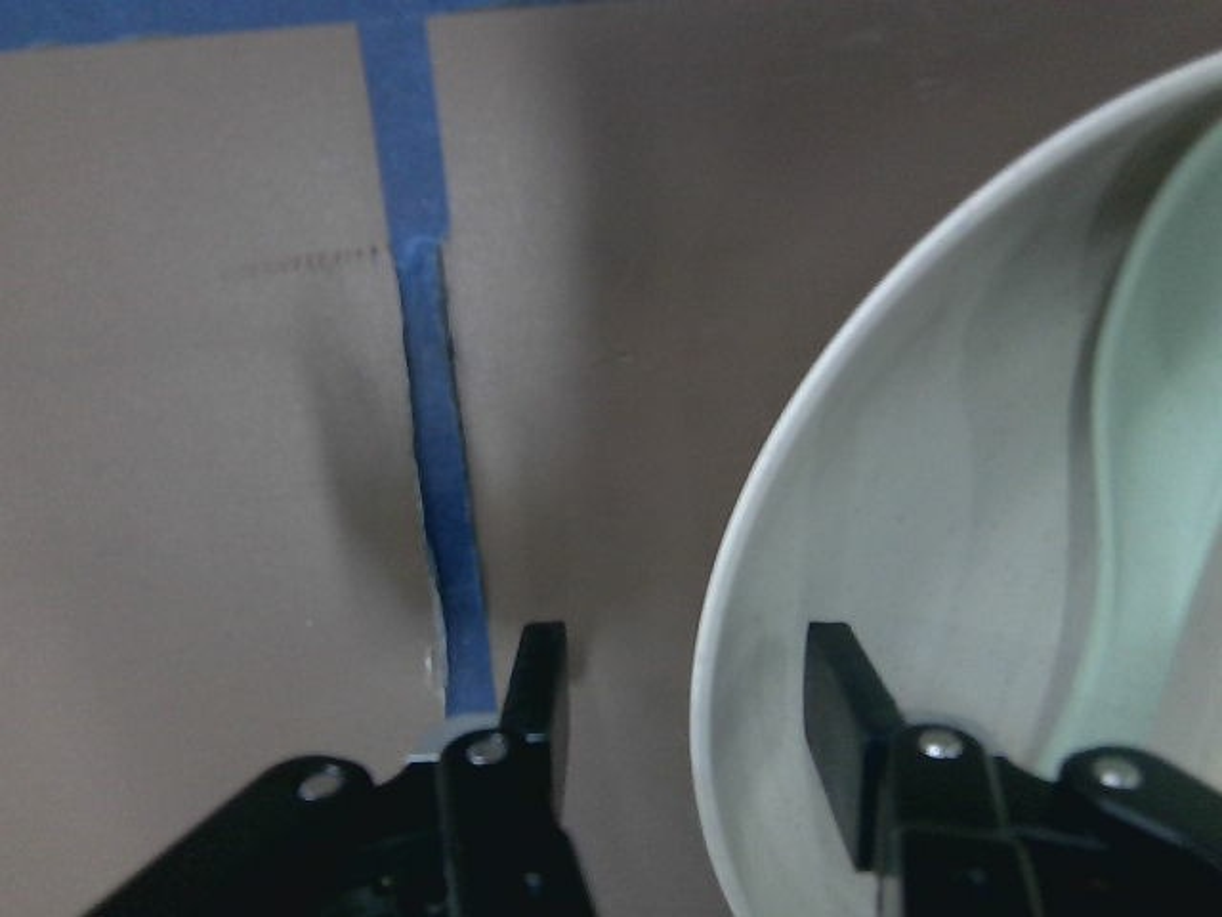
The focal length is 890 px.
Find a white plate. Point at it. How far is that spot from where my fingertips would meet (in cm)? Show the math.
Where the fingertips would meet: at (691, 672), depth ≈ 15.9 cm
White plate: at (913, 507), depth ≈ 14.9 cm
Ahead = object depth - fingertip depth = 14.9 - 15.9 = -1.0 cm
Right of the fingertips ≈ 3.6 cm
Down from the fingertips ≈ -3.0 cm
Distance = √(ahead² + right² + down²) = √((-1.0)² + 3.6² + (-3.0)²) = 4.8 cm
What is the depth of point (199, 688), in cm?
16.4
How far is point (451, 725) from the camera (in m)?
0.17
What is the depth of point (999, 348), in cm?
14.1
